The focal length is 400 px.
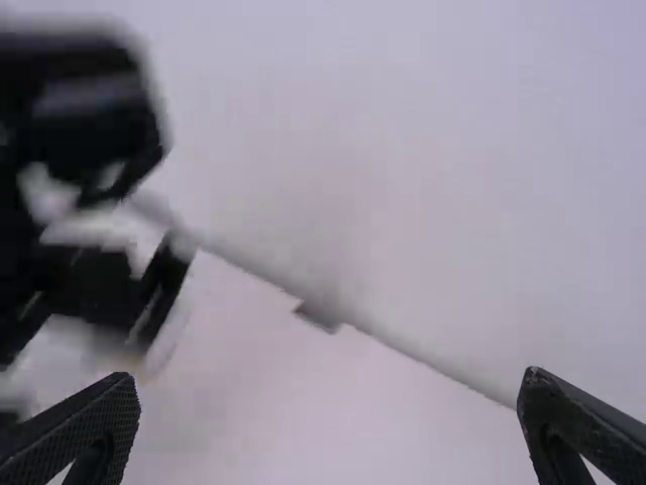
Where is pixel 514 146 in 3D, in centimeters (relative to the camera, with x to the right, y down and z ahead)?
(17.8, -9.5, 36.8)

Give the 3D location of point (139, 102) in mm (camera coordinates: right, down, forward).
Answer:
(-88, -69, 188)

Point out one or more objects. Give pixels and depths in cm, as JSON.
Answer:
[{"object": "small dark block", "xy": [318, 316], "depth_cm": 54.5}]

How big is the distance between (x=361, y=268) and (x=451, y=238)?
125mm

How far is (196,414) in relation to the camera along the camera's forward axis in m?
0.400

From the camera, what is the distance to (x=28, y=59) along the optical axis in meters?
0.161

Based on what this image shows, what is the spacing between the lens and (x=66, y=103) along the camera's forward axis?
17.3 centimetres

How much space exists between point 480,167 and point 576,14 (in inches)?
5.50

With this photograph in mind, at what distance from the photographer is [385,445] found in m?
0.406

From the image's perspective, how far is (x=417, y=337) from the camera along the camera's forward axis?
0.515 metres

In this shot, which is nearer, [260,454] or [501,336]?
[260,454]

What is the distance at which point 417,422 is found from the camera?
43.4cm

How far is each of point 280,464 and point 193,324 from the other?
20.4 cm

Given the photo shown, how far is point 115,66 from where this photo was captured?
17.8cm

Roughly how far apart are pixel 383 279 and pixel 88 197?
14.37 inches

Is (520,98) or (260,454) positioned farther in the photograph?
(260,454)

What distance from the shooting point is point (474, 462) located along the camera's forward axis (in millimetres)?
406

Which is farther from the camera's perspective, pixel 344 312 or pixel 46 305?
pixel 344 312
